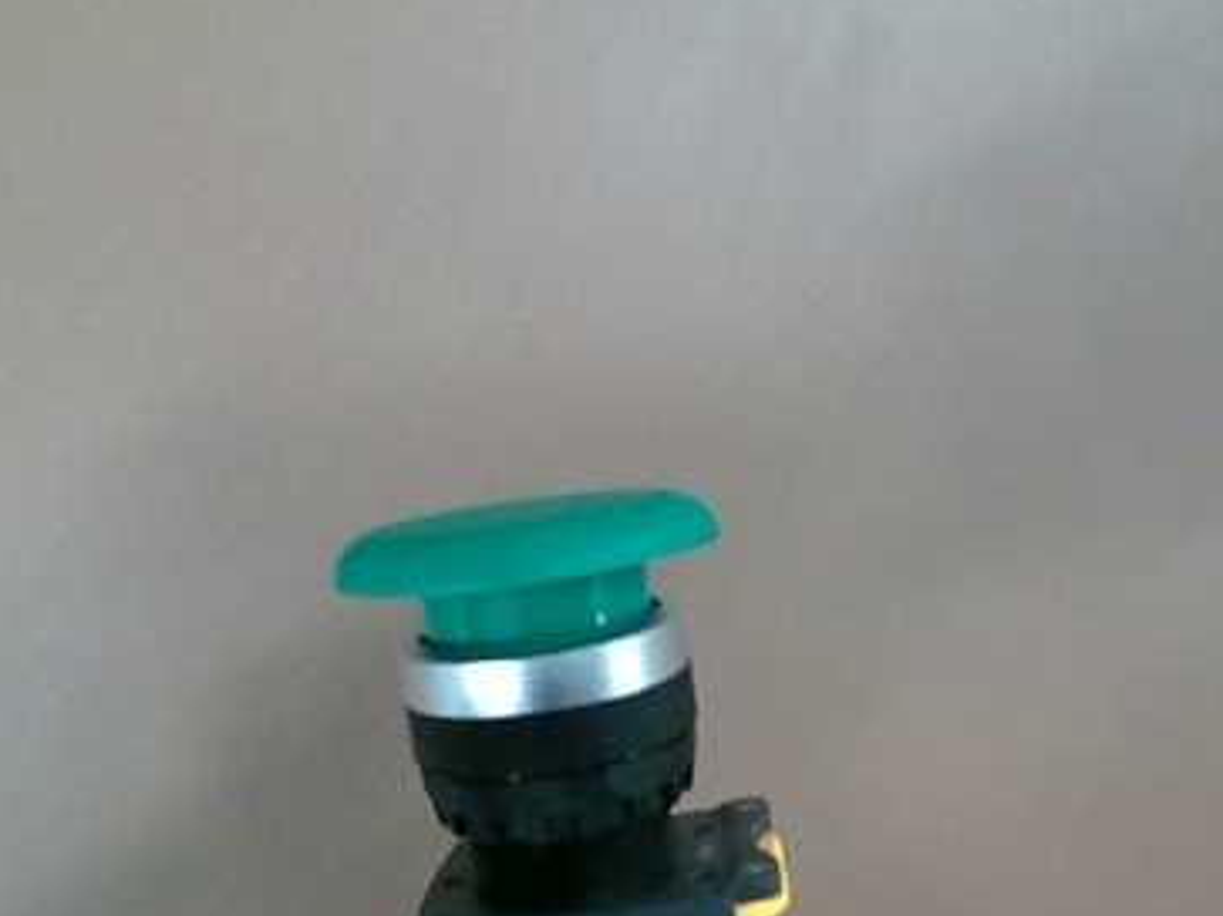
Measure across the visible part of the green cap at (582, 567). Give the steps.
Actual span ≈ 3.2 cm
Edge pixels: (392, 599), (698, 548)
Apparent span = √((698 − 392)² + (599 − 548)²) = 310 px
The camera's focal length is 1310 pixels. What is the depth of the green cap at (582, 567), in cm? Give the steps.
Depth = focal length × actual span ÷ apparent span = 1310 × 3.2 ÷ 310 = 13.5 cm
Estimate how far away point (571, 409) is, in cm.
27.3
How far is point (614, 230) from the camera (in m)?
0.265
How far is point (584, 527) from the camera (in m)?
0.130
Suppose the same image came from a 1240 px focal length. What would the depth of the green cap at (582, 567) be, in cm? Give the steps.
Depth = focal length × actual span ÷ apparent span = 1240 × 3.2 ÷ 310 = 12.8 cm
